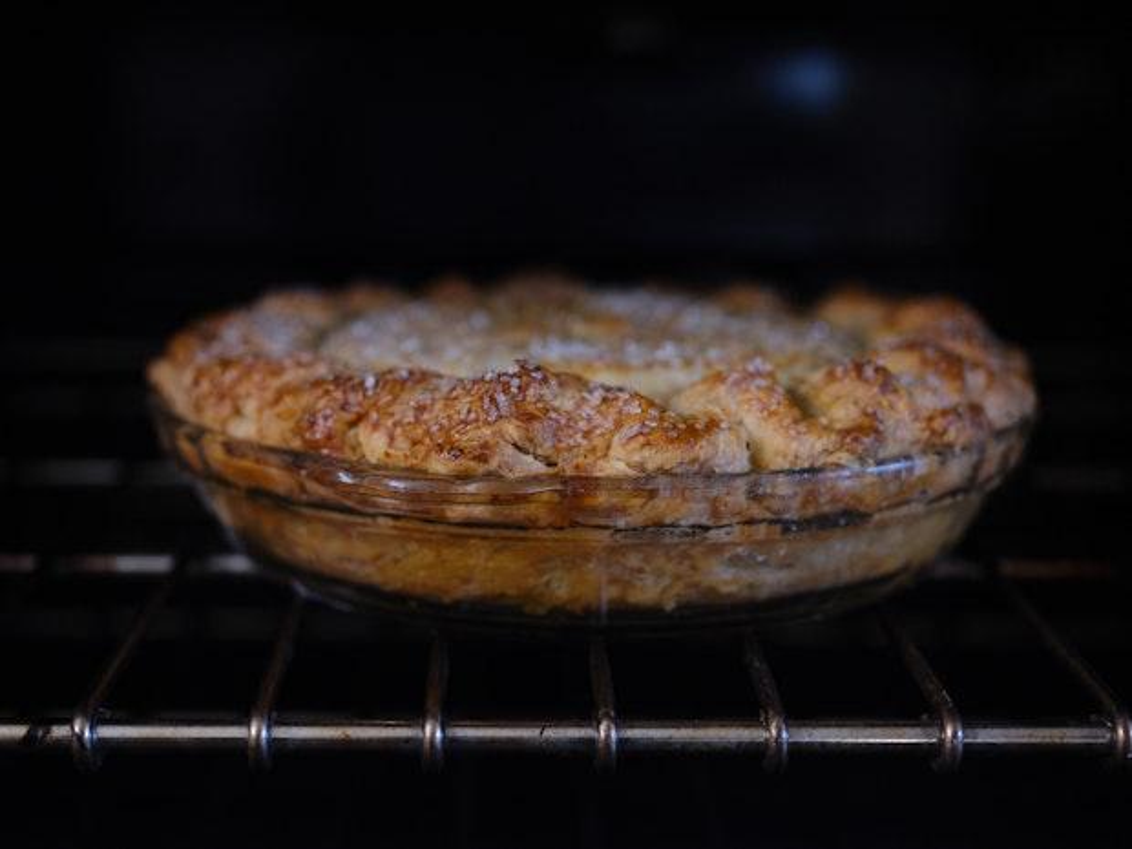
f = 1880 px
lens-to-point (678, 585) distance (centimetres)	50.4
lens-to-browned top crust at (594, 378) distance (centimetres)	54.7
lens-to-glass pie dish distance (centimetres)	48.5
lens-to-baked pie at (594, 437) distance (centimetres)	49.1
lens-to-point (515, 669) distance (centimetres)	67.7
